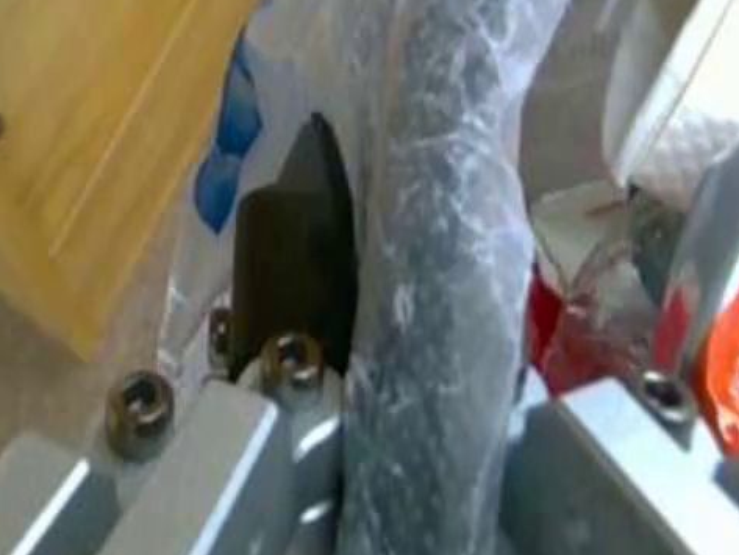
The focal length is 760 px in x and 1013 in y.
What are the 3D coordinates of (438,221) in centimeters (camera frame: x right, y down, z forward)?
(0.8, -0.5, 9.1)

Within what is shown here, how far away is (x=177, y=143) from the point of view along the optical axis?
19.21 inches

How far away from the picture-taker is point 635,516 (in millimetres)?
81

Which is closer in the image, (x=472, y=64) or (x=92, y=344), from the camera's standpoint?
(x=472, y=64)

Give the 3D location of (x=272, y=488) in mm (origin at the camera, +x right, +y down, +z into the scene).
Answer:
(-11, 18, 90)

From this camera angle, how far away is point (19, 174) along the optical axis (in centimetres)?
40.9

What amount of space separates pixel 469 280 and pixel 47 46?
0.414 metres

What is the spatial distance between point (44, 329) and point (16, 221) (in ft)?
0.402

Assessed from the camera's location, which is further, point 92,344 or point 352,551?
point 92,344

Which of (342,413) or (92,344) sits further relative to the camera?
(92,344)

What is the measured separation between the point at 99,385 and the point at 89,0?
0.180m

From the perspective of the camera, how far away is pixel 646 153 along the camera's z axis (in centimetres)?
14.8

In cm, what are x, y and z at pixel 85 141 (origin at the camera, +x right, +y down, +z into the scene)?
(-16.2, -5.8, 41.7)

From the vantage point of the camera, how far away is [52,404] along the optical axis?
1.528 ft

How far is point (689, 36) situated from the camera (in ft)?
0.471

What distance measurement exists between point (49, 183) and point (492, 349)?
37.3 cm

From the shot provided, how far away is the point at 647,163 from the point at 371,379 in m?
0.079

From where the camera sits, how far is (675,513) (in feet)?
0.261

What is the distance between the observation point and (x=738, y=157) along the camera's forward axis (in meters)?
0.141

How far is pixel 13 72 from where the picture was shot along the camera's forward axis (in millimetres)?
429

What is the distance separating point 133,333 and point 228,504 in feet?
1.380
